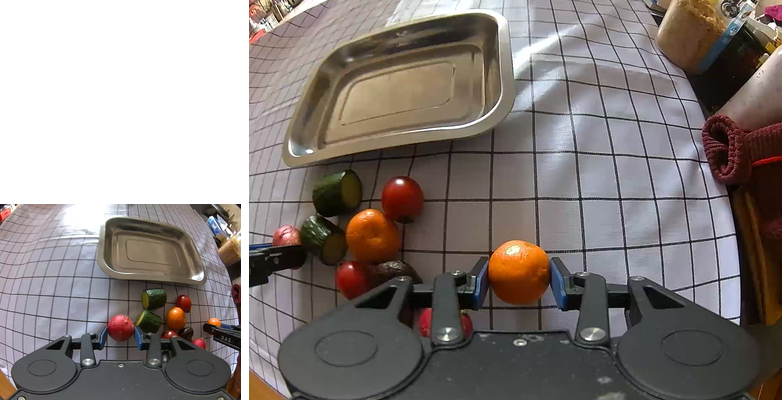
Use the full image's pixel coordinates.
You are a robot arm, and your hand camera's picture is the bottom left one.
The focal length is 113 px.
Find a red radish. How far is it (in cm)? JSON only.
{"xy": [120, 327], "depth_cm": 14.5}
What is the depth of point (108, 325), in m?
0.152
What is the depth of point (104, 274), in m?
0.211
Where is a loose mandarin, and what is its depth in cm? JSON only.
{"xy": [175, 318], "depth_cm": 17.5}
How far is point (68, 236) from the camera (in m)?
0.226
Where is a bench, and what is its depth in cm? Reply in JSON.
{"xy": [45, 288], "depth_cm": 18.7}
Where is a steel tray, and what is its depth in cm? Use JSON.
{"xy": [104, 249], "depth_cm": 18.8}
